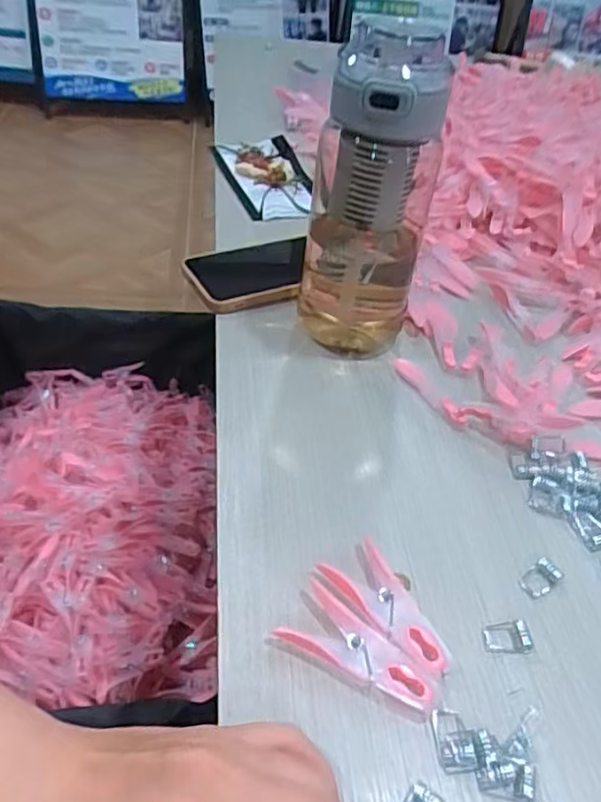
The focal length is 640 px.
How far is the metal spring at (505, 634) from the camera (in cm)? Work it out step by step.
Endpoints: (482, 636), (531, 636)
True size ≈ 2.5 cm
Size in the image = 531 - 482 = 49 px
Distance from the camera = focal length * true size / size in the image = 640 * 2.5 / 49 = 32.7 cm
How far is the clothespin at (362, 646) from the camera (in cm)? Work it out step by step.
Endpoints: (304, 598), (434, 694)
True size ≈ 7.7 cm
Size in the image = sqrt((434 - 304)^2 + (694 - 598)^2) = 162 px
Distance from the camera = focal length * true size / size in the image = 640 * 7.7 / 162 = 30.4 cm
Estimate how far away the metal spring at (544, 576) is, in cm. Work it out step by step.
Endpoints: (526, 594), (555, 565)
True size ≈ 2.2 cm
Size in the image = sqrt((555 - 526)^2 + (594 - 565)^2) = 41 px
Distance from the camera = focal length * true size / size in the image = 640 * 2.2 / 41 = 34.3 cm
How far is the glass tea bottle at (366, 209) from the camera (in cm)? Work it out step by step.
Endpoints: (406, 25), (340, 353)
True size ≈ 22.7 cm
Size in the image = sqrt((406 - 340)^2 + (353 - 25)^2) = 335 px
Distance from the camera = focal length * true size / size in the image = 640 * 22.7 / 335 = 43.4 cm
